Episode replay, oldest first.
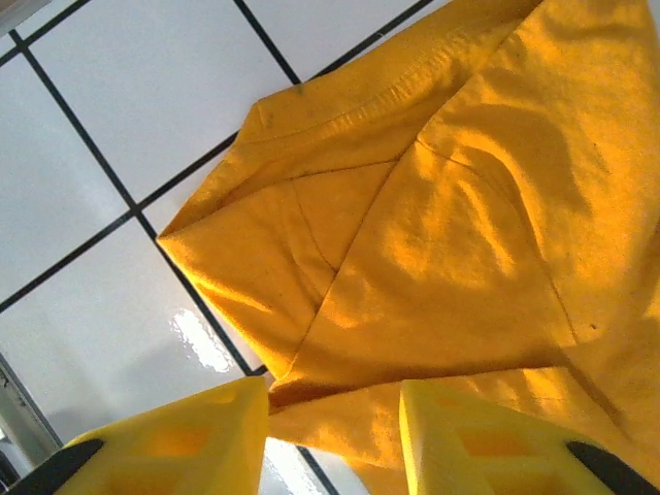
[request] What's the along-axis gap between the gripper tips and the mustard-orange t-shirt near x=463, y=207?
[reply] 10.9 centimetres
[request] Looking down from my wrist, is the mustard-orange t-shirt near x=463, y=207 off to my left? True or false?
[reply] false
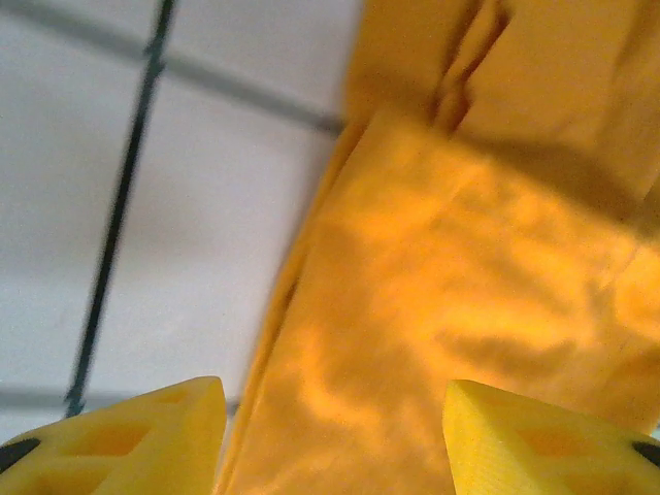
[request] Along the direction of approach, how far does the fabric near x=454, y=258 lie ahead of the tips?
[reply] 6.7 centimetres
